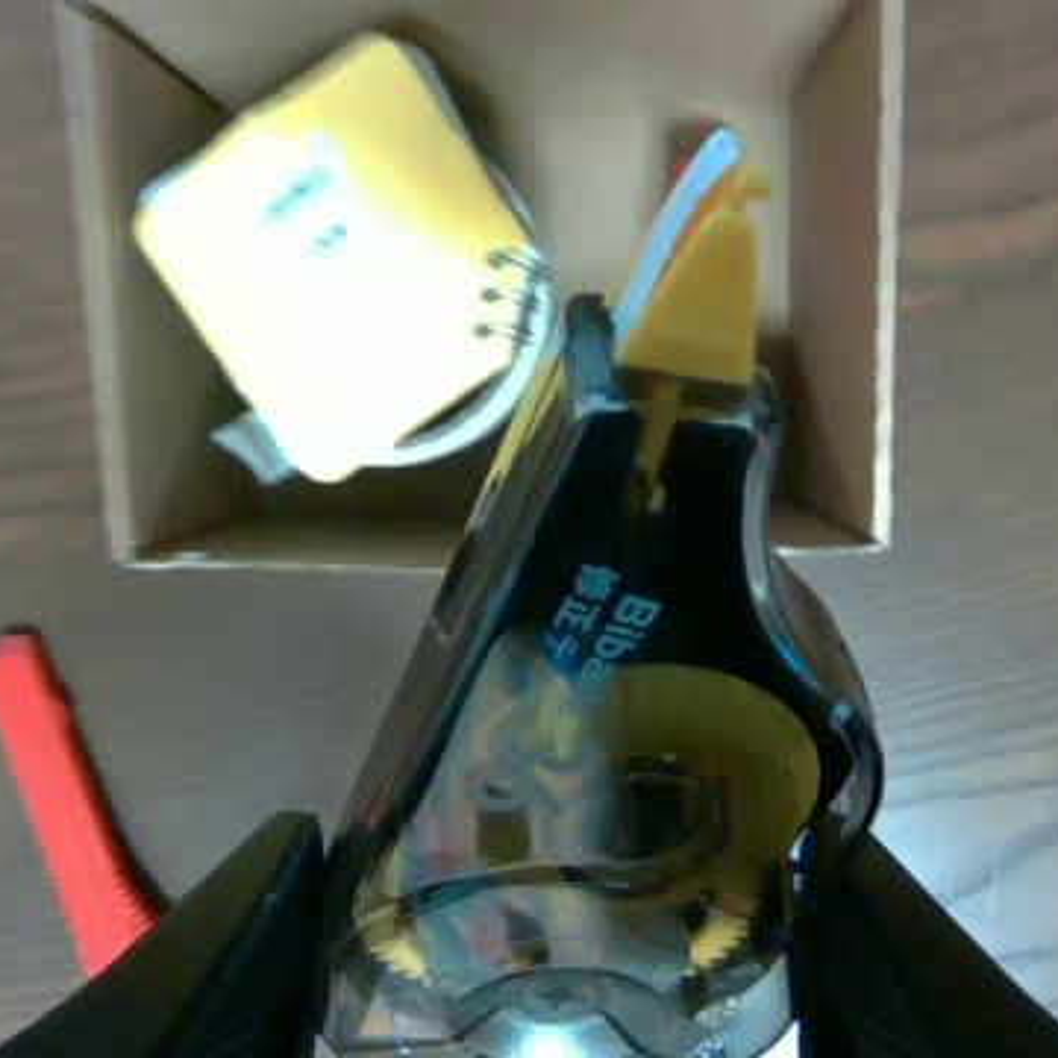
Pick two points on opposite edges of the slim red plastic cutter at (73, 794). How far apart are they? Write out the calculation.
Actual size ≈ 2.7 cm
Edge pixels: (26, 812), (100, 785)
Size in the image = √((100 - 26)² + (812 - 785)²) = 79 px
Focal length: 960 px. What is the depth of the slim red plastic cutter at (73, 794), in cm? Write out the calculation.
Distance from the camera = focal length · actual size / size in the image = 960 · 2.7 / 79 = 32.8 cm
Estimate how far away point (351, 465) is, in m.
0.23
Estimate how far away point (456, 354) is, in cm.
22.1
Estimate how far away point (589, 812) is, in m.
0.07
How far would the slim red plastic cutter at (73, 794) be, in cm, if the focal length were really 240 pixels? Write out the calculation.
Distance from the camera = focal length · actual size / size in the image = 240 · 2.7 / 79 = 8.2 cm
